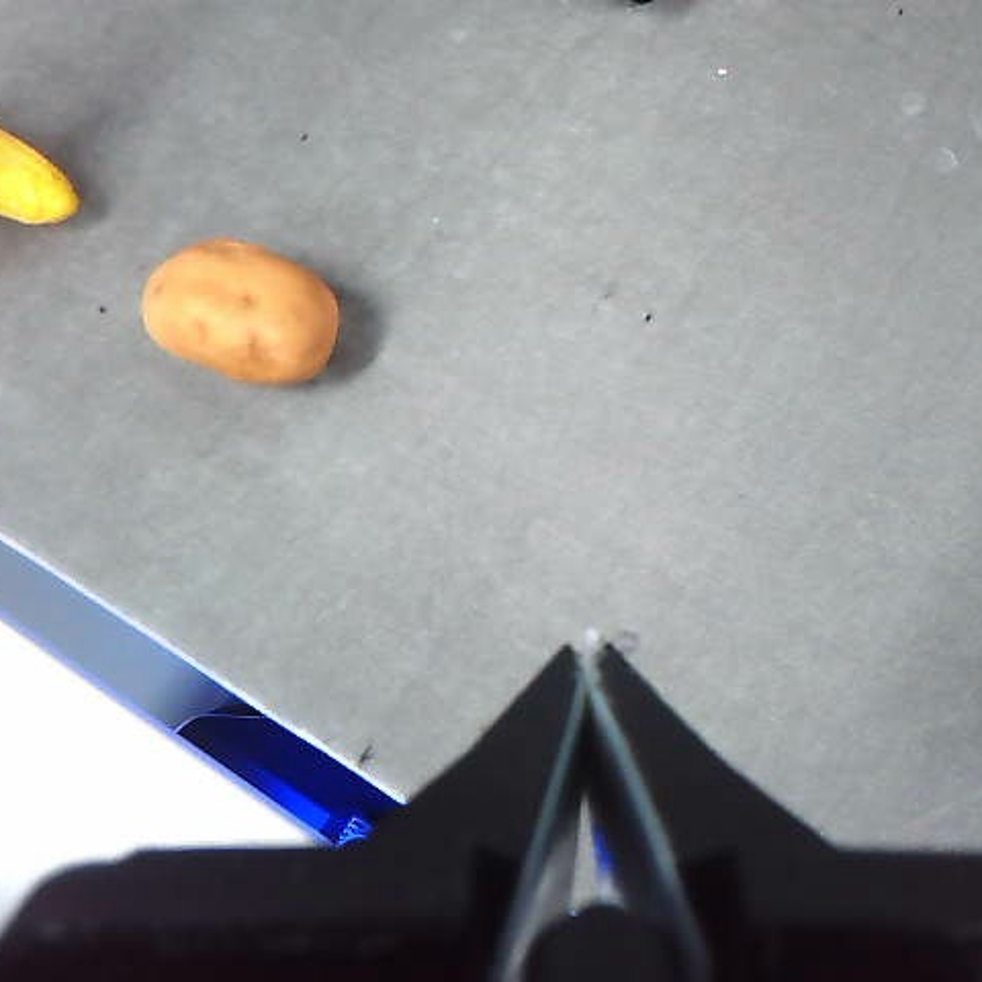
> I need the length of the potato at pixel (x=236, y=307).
8.7 centimeters
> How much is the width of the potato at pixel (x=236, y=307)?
5.9 centimeters
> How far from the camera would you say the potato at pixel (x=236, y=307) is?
41.1 centimeters
